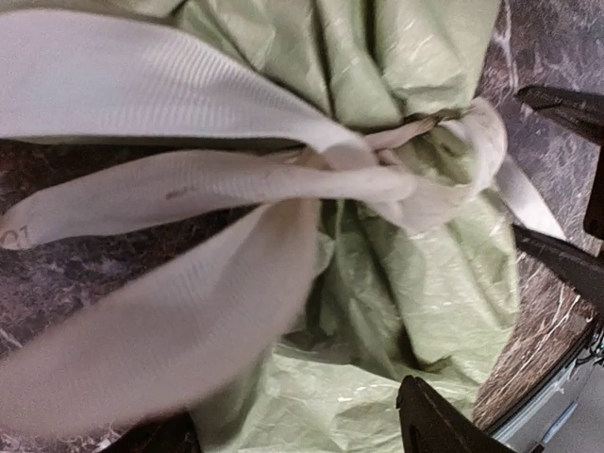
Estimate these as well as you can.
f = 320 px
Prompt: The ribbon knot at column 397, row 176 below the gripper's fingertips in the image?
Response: no

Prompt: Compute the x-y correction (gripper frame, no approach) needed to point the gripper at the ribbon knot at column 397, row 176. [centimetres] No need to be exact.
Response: 2 cm to the right and 7 cm up

